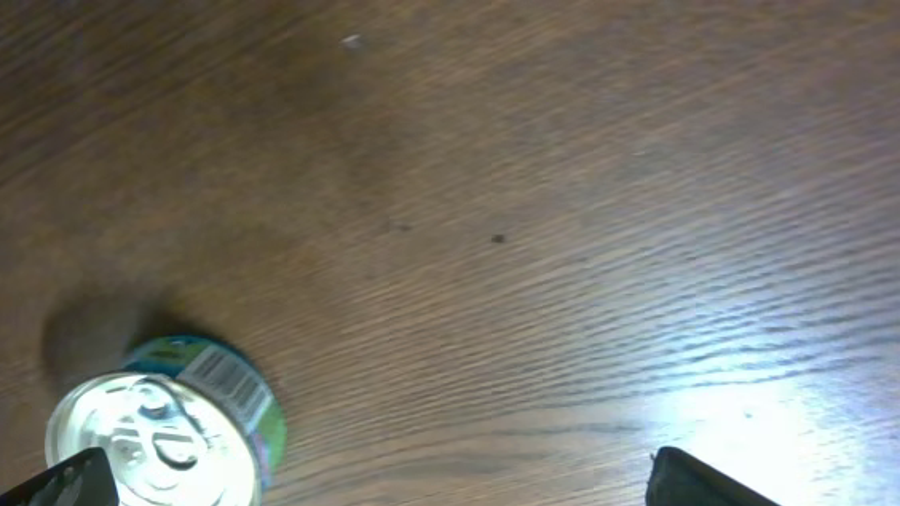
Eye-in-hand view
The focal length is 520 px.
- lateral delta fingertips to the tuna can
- Left by 0.066 metres.
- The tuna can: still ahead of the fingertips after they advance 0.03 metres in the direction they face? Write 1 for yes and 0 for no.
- 1
